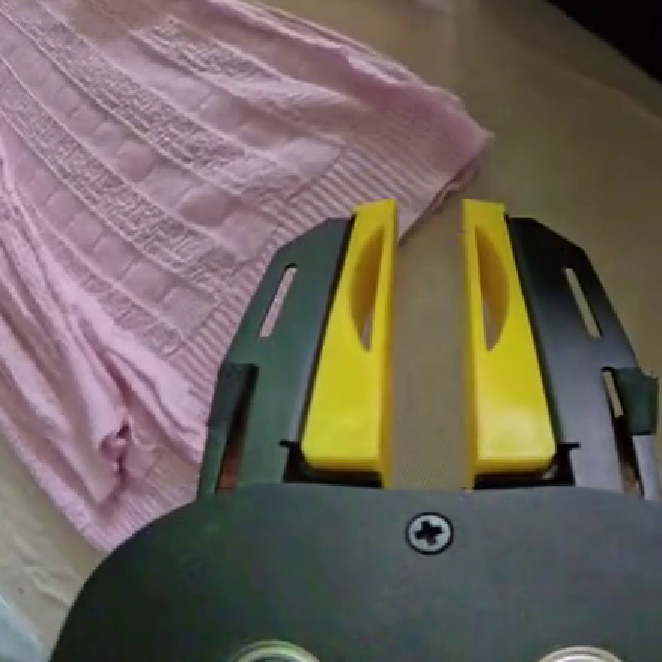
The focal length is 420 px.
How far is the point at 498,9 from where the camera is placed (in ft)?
0.631

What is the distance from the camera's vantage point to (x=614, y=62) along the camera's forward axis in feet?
0.581

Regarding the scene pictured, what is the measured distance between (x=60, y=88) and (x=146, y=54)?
81 millimetres

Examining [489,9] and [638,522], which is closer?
[638,522]

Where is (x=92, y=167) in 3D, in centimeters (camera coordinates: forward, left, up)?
(24.2, 15.8, 9.2)

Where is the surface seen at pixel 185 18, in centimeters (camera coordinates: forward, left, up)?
(23.0, 11.1, 19.9)

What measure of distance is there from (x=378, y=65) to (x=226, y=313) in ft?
0.513

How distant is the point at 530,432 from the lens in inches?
2.52

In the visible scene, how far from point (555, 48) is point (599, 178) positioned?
8.7cm

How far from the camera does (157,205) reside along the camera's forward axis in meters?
0.229

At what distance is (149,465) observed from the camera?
22.9 centimetres

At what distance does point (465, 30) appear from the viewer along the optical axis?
197 mm

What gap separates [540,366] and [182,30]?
11.54 inches

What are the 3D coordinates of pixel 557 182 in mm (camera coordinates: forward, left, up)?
(189, -118, 74)

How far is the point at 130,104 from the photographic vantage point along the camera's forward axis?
235mm

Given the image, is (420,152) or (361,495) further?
(420,152)

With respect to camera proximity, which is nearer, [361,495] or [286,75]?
[361,495]

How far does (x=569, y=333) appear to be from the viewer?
0.073m

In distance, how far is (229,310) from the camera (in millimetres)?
219

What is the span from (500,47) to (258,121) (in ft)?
0.493

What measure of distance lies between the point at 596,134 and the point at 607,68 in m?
0.049
